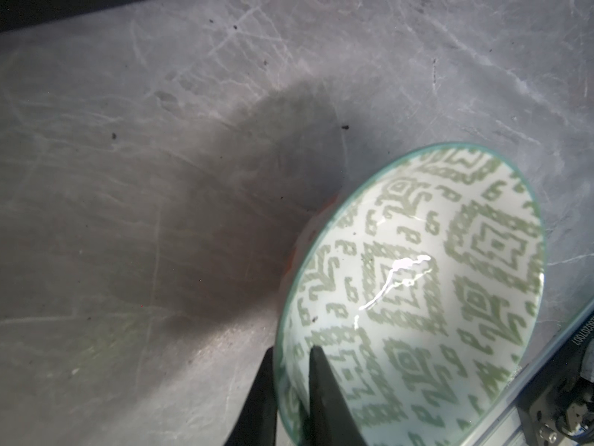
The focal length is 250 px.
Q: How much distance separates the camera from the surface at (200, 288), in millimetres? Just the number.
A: 117
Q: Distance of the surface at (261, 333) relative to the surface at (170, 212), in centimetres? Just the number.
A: 7.1
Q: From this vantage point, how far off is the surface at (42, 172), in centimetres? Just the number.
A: 9.3
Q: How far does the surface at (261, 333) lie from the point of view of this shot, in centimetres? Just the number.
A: 12.9
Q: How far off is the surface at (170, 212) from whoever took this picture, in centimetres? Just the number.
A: 10.9
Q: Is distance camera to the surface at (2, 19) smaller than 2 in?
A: No.
